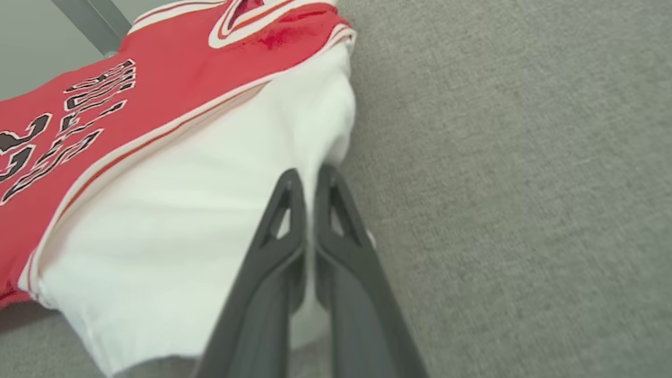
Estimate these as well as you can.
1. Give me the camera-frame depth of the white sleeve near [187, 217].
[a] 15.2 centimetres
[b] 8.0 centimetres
[a]
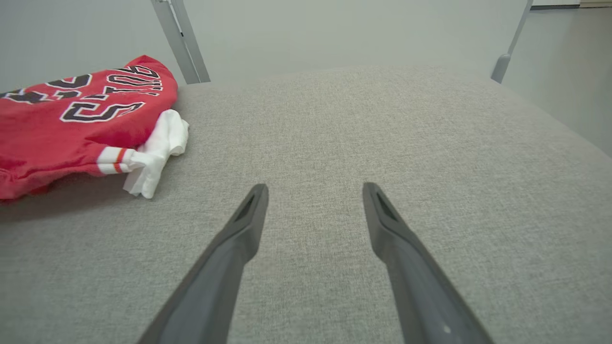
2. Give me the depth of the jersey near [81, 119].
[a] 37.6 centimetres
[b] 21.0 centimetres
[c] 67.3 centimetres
[b]
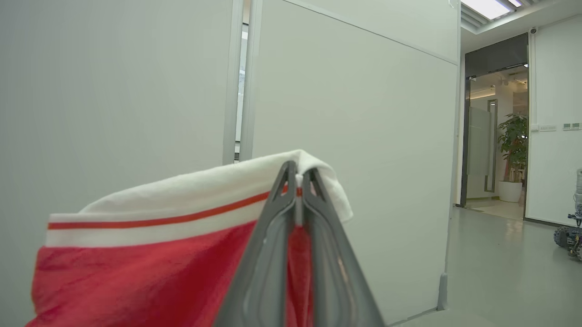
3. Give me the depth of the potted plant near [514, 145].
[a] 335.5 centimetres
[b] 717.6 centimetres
[a]
